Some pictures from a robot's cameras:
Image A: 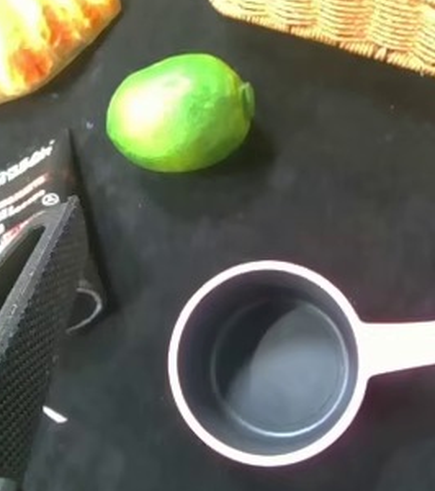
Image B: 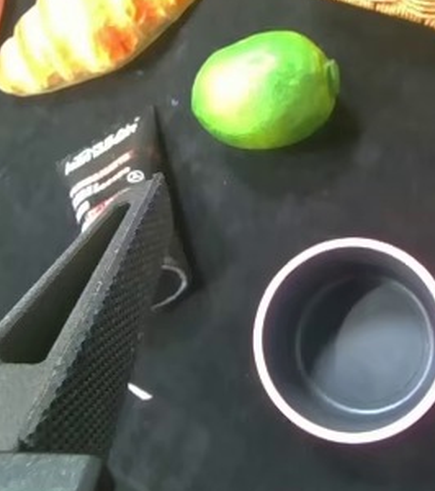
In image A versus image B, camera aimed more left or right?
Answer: right
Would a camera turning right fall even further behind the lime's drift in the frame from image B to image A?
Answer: yes
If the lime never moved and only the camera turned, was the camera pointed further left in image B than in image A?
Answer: yes
